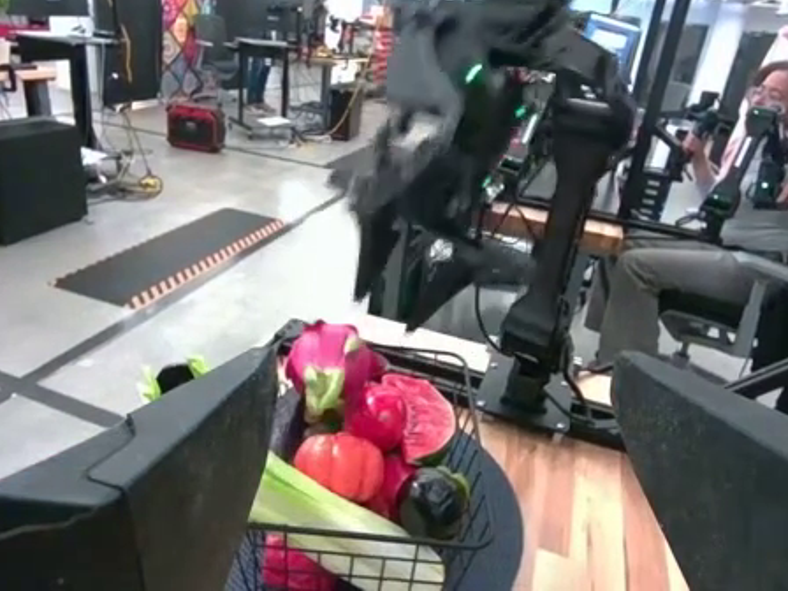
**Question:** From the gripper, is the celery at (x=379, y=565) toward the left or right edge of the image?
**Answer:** Left.

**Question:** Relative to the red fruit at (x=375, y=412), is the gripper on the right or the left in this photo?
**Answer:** Right.

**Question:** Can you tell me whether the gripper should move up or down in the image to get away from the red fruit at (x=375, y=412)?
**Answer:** Up.

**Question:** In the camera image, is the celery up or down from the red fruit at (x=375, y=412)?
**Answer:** Down.

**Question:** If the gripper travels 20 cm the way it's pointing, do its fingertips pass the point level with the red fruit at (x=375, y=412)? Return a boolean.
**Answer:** False

